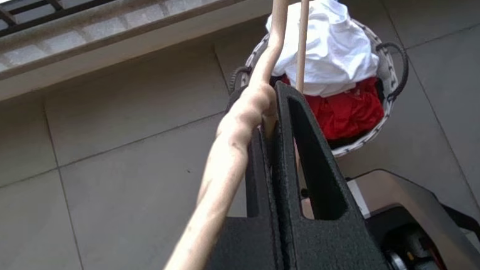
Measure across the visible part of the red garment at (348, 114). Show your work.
Actual span ≈ 12.1 cm
Edge pixels: (342, 92), (355, 139)
Span in pixels = √((355 − 342)² + (139 − 92)²) = 49 px
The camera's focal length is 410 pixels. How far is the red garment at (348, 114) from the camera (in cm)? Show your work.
Depth = focal length × actual span ÷ span in pixels = 410 × 12.1 ÷ 49 = 101.2 cm
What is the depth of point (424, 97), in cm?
136.3
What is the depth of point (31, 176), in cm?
137.5
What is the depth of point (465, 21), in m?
1.40
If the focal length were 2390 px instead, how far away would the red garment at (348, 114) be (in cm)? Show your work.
Depth = focal length × actual span ÷ span in pixels = 2390 × 12.1 ÷ 49 = 590.2 cm
